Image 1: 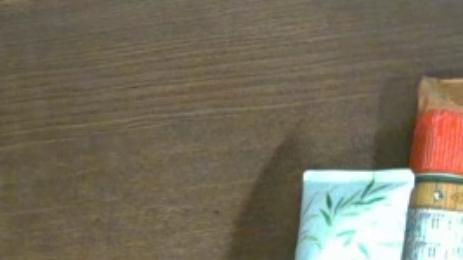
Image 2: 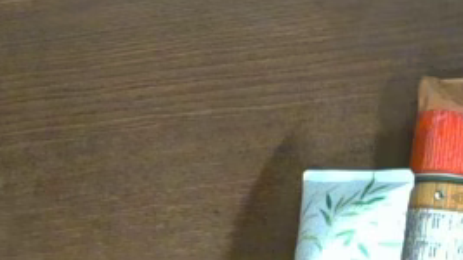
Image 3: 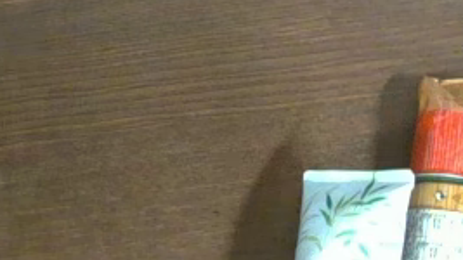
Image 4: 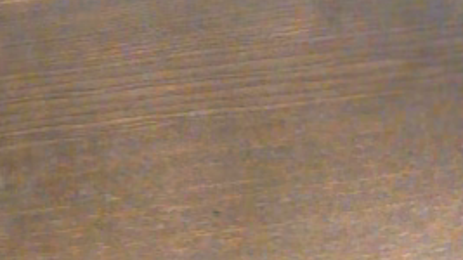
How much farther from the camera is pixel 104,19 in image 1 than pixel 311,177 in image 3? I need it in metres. 0.068 meters.
